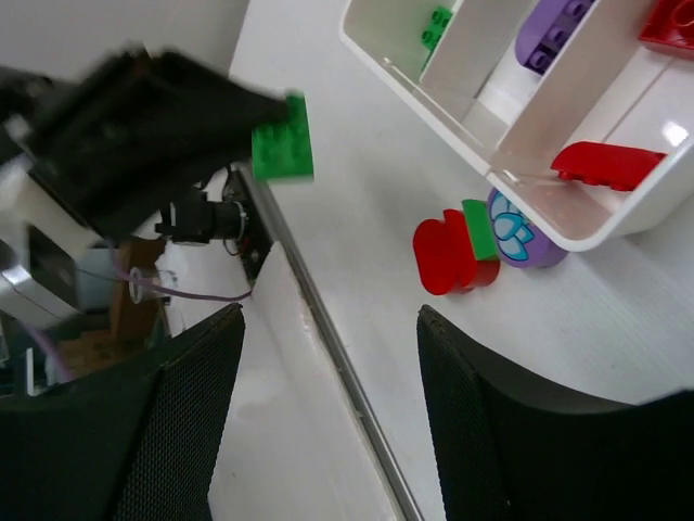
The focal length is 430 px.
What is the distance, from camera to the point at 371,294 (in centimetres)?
45.8

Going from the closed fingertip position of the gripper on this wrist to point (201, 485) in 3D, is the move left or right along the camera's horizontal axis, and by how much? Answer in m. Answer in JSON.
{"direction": "left", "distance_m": 0.032}

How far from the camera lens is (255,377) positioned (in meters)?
0.69

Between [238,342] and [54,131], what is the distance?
0.16m

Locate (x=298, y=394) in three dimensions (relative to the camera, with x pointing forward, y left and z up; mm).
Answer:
(577, 66, -173)

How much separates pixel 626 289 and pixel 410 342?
197 millimetres

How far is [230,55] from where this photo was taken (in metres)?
0.82

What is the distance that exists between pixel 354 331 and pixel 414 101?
278mm

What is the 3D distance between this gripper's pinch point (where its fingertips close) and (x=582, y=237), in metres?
0.13

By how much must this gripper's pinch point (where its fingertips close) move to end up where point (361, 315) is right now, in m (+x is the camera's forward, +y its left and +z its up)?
(0.323, -0.022, -0.037)

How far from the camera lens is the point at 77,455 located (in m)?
0.06

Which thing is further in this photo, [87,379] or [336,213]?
[336,213]

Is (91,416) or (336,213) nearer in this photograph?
(91,416)

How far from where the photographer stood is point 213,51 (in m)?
0.80

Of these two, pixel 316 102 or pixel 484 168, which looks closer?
pixel 484 168

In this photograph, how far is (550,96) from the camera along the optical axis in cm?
24.2

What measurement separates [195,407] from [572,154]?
24.5 cm

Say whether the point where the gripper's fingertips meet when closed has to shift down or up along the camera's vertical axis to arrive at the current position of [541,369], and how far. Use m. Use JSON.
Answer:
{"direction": "down", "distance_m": 0.057}

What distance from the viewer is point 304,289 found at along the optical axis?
1.884 ft

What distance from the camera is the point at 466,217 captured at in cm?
31.7

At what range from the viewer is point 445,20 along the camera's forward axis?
33.3 cm

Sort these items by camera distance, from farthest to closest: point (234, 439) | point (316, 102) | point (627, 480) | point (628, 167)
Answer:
point (234, 439)
point (316, 102)
point (628, 167)
point (627, 480)

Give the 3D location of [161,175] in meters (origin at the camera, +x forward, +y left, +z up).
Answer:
(0.241, 0.106, 0.052)

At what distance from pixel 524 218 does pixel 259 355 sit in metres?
0.50

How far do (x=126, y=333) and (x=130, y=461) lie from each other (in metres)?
4.89

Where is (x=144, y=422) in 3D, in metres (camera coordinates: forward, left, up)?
(0.078, 0.038, -0.029)

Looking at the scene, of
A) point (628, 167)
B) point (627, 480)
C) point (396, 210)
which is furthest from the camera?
point (396, 210)
